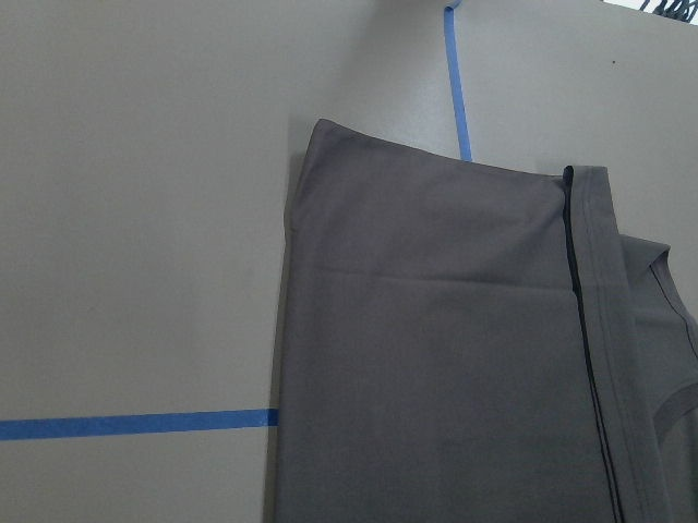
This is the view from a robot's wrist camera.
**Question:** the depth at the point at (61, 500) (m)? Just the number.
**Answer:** 0.261

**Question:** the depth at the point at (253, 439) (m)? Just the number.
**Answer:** 0.298

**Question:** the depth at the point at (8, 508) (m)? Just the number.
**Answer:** 0.253

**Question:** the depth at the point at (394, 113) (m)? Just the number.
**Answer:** 0.403

